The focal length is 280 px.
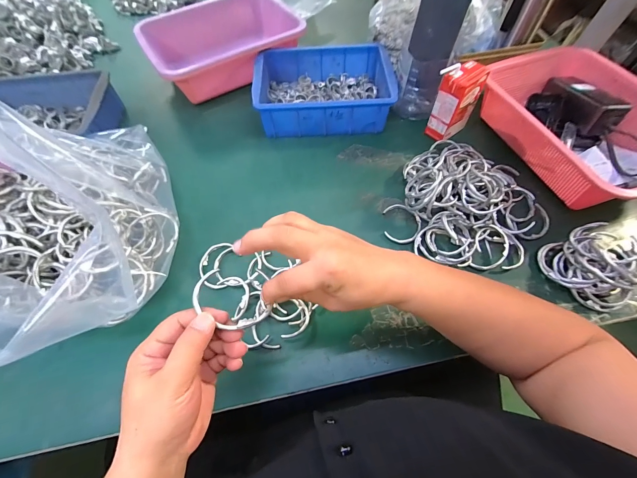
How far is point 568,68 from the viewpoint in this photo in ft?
1.612

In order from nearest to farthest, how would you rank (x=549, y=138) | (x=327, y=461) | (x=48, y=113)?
(x=327, y=461), (x=549, y=138), (x=48, y=113)

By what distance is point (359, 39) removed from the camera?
72.0 cm

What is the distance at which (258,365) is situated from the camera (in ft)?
1.073

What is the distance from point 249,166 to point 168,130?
181 millimetres

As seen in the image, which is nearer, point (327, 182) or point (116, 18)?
point (327, 182)

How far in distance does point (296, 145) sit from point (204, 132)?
0.179m

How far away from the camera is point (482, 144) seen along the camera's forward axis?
524 millimetres

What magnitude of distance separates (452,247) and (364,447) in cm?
28.8

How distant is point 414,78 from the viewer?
0.470m

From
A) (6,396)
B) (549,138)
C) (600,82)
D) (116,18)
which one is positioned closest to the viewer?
(6,396)

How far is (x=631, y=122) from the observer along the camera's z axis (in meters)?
0.488

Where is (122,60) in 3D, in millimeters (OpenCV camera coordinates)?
(-456, -415, 649)

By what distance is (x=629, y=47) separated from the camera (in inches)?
44.61

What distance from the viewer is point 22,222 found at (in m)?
0.325

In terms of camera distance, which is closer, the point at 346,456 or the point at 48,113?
the point at 346,456

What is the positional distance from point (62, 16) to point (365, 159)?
791mm

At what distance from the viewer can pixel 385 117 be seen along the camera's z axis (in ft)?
1.595

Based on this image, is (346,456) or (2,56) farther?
(2,56)

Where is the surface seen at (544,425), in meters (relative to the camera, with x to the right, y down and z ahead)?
(0.163, 0.135, 0.202)

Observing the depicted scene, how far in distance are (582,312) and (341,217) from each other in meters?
0.332

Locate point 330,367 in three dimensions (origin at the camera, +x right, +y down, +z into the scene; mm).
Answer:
(14, 151, 329)

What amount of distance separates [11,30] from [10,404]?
741 mm
